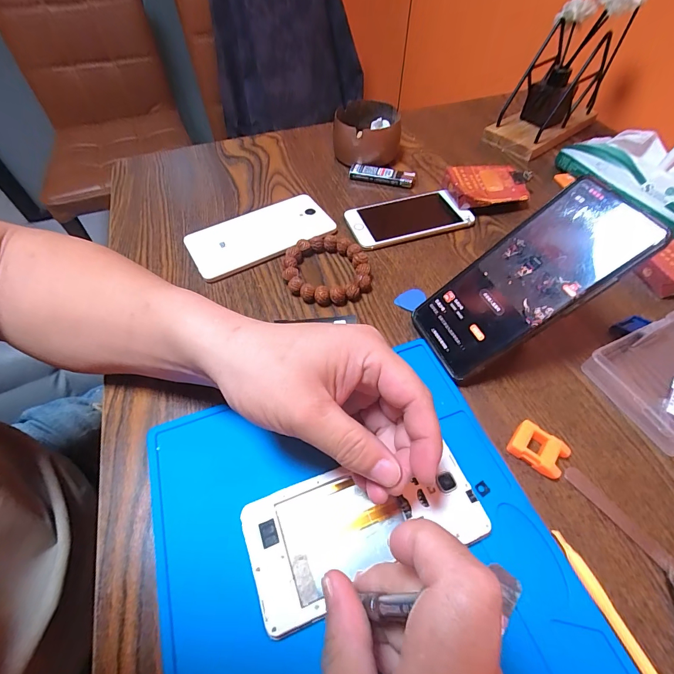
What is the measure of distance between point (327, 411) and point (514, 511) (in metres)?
0.146

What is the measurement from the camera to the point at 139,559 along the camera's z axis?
0.217m

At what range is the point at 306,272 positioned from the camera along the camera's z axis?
0.359m

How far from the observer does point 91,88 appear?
1.175 m

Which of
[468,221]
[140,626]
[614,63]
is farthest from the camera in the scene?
[614,63]

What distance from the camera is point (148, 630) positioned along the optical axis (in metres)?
0.197

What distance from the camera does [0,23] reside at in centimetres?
103.9

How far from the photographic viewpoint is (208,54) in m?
0.829

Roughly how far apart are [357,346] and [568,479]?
181 millimetres

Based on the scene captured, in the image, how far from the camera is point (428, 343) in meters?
0.296

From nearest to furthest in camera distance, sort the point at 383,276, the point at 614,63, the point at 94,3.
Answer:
the point at 383,276
the point at 614,63
the point at 94,3

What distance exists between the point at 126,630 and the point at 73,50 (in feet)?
5.084

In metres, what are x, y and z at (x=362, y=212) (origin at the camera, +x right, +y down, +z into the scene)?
(0.029, -0.144, 0.410)

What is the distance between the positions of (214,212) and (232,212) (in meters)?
0.025

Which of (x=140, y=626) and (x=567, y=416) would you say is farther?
(x=567, y=416)

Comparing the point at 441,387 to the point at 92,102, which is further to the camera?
the point at 92,102

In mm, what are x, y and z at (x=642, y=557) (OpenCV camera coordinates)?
(184, 133, 215)

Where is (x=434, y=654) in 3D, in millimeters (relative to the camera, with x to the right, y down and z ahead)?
(26, 84, 94)

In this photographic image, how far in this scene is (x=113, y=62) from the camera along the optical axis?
3.699 feet

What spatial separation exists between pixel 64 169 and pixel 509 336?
152.1cm

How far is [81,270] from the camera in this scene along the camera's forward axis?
25.6 centimetres

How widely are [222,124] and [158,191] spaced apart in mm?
648

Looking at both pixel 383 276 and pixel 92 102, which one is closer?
pixel 383 276
